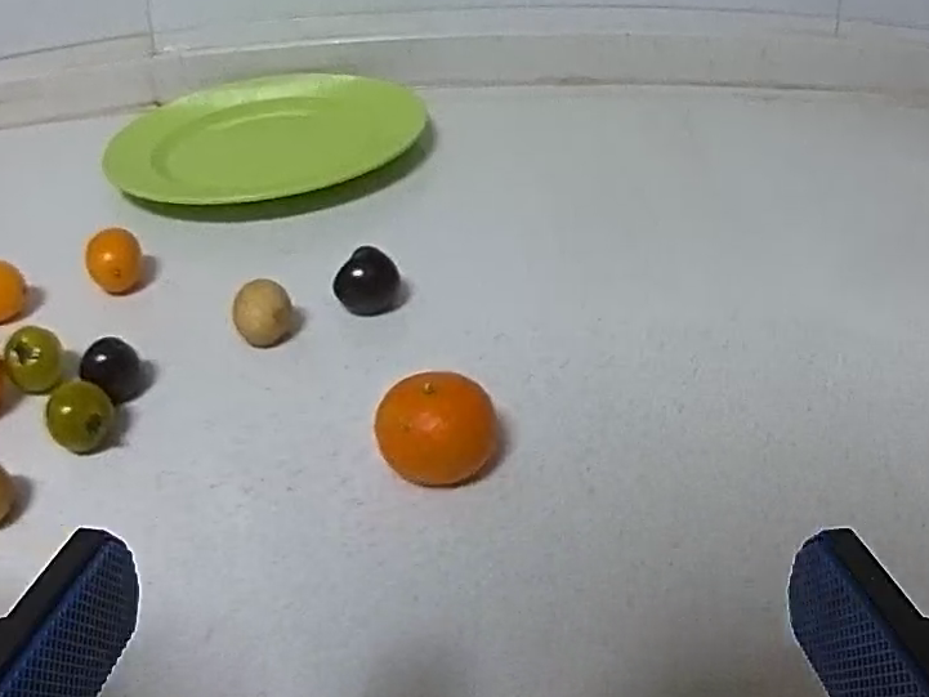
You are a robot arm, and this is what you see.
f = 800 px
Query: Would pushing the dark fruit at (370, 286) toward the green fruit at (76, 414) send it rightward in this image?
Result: no
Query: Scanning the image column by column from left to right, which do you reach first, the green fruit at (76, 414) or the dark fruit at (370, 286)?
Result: the green fruit
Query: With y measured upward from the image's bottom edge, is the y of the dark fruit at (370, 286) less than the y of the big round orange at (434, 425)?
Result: no
